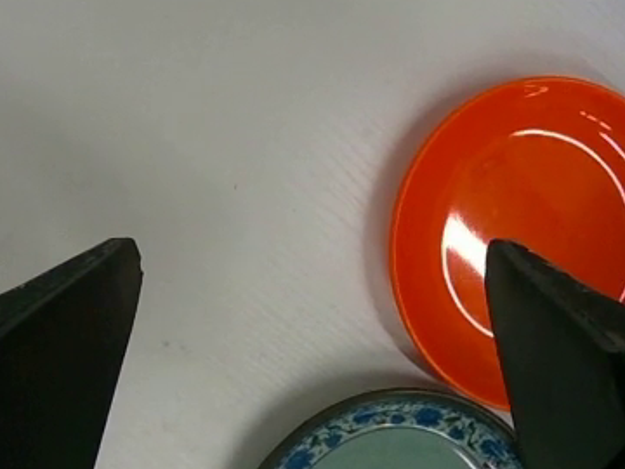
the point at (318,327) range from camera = 0.300 m
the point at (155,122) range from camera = 0.279 m
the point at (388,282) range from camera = 0.303 m
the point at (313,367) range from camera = 0.301 m
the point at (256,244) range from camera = 0.291 m
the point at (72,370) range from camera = 0.113 m
